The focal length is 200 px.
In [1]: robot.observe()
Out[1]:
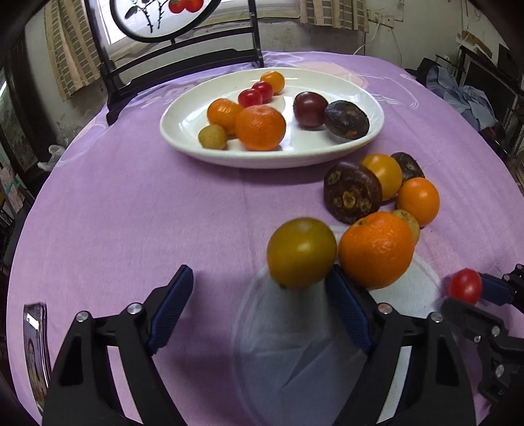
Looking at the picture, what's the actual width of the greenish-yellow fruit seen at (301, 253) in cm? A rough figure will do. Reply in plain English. Approximately 4 cm.
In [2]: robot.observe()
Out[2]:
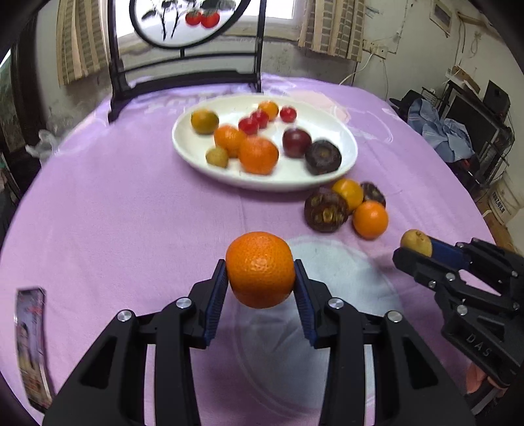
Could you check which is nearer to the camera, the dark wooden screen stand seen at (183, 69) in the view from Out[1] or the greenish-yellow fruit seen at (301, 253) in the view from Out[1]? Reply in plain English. The greenish-yellow fruit is closer.
